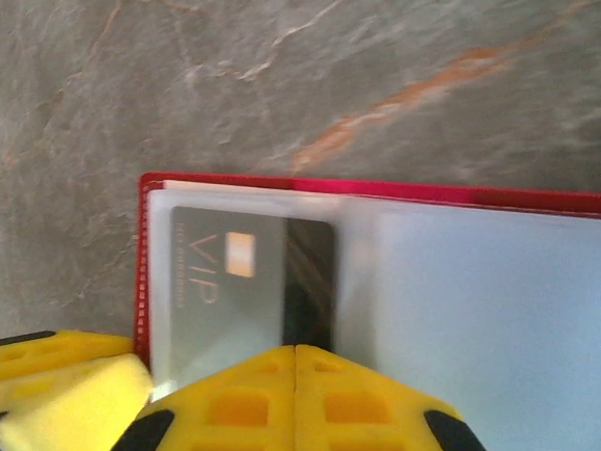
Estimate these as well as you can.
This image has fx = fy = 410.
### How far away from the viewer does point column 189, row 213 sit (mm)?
116

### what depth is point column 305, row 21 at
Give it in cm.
10.0

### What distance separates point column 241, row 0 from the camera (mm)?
112

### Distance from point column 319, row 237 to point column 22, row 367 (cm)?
10.3

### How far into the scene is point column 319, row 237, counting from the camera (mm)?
93

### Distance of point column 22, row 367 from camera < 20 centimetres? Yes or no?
yes

